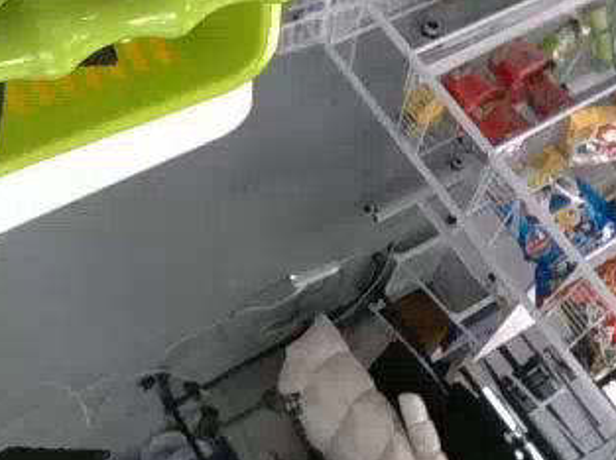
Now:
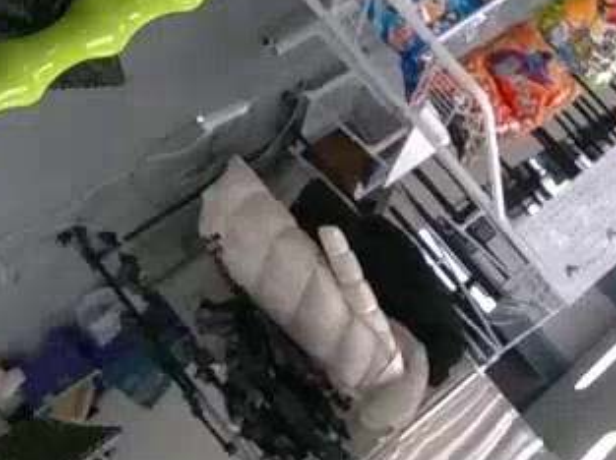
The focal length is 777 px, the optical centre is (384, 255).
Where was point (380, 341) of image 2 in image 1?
out of view
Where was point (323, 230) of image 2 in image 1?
[404, 397]
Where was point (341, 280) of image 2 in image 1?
[418, 449]
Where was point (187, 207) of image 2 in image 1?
[268, 360]
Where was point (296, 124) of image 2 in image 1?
[381, 284]
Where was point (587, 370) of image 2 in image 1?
out of view
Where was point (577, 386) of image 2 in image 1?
out of view
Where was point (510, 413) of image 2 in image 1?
out of view
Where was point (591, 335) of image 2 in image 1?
out of view
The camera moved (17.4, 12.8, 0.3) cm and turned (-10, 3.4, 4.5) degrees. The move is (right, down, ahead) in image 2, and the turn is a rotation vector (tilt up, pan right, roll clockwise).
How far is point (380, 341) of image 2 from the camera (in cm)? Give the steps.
Same point in image 1: out of view, so can't triangulate
Estimated depth: about 329.6 cm
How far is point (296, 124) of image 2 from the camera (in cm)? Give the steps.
Same point in image 1: (381, 284)
Lens distortion: small
Corrected for the turn = (381, 284) rotated by (10, -3.4, -4.5) degrees = (331, 150)
Parallax in x = 331 - 296 = 35 px
Pixels from centre = 331 - 384 = -53 px
Depth = (focal length * move right - pixels from centre * move ahead) / parallax = (777 * 17.4 - (-53) * 0.3) / 35 = (13519.8 - (-15.9)) / 35 = 13535.7 / 35 = 386.7 cm
